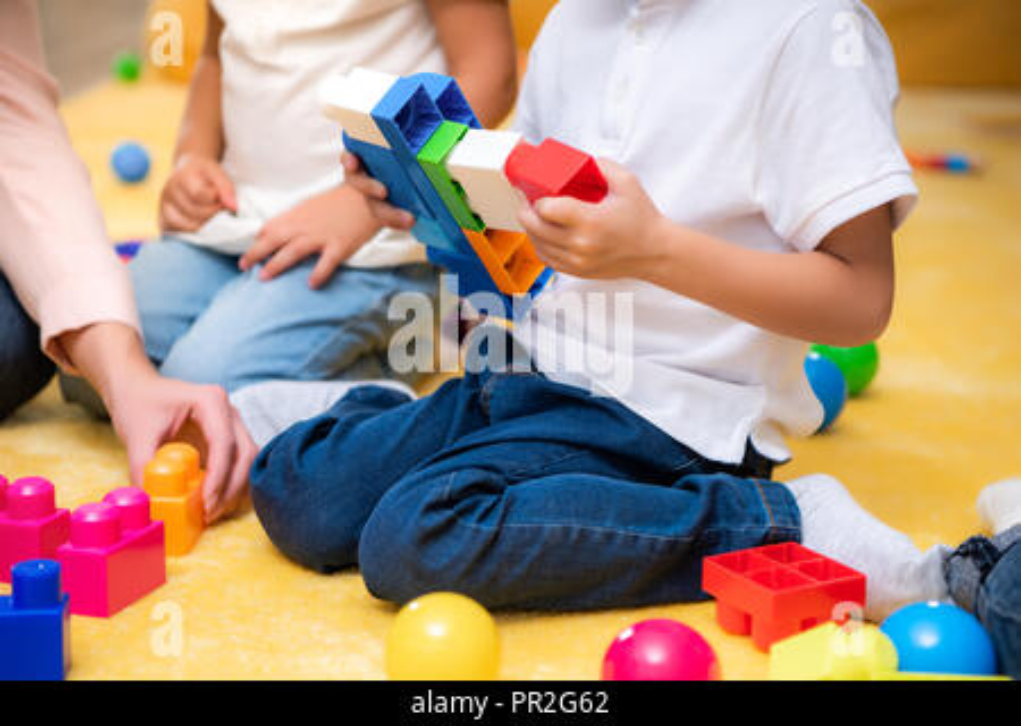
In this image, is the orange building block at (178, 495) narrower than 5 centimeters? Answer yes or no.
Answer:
yes
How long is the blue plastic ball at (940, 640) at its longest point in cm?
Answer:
6.6 centimeters
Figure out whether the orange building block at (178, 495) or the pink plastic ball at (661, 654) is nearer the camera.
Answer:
the pink plastic ball
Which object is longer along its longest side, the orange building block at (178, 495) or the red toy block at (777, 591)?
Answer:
the red toy block
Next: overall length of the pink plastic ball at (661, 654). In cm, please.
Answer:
6.0 centimeters
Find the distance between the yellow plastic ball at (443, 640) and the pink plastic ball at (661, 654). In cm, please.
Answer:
12.0 centimeters
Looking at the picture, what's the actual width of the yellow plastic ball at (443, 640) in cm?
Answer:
6.2 centimeters
